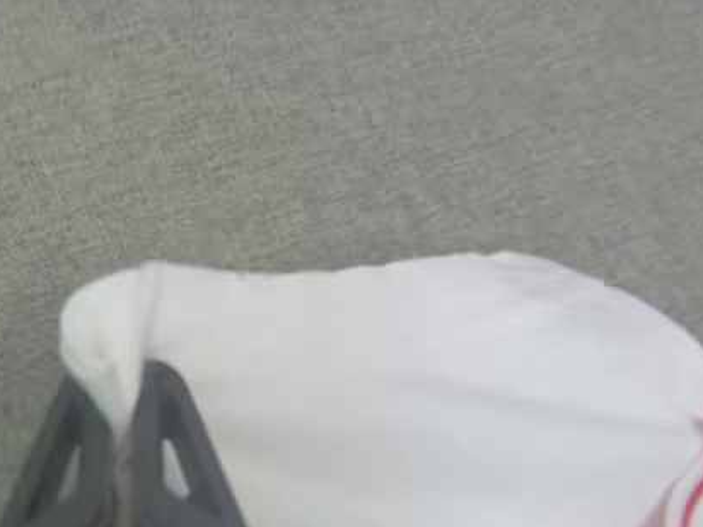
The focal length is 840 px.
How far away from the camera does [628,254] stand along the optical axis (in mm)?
231

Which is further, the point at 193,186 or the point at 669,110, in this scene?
the point at 669,110

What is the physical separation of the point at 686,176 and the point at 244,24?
0.12 metres

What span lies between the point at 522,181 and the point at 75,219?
113mm

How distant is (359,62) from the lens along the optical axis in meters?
0.23

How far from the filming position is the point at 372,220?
21.0 centimetres

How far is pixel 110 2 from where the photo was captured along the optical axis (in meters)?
0.21

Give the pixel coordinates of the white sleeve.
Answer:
(424, 510)

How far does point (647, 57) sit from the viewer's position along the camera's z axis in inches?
10.29

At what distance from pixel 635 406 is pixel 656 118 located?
0.325 feet

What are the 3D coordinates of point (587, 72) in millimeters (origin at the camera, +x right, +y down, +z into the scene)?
(62, -52, 251)

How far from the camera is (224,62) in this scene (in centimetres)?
21.5

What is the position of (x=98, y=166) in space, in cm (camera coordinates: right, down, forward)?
(-5.9, -2.3, 19.2)

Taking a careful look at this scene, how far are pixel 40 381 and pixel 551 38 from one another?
16.9 centimetres

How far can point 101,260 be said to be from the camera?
0.600 feet

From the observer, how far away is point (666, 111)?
0.837 feet
